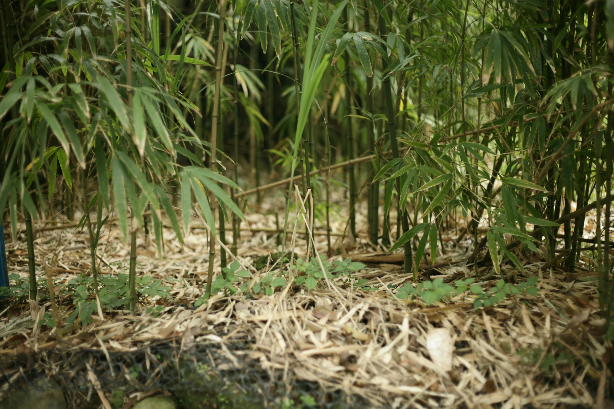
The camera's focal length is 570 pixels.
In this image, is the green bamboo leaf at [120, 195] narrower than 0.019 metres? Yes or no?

no

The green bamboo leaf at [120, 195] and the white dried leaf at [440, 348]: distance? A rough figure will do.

0.9 metres

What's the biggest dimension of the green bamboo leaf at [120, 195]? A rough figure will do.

0.2 metres

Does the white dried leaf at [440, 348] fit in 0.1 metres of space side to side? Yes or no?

yes

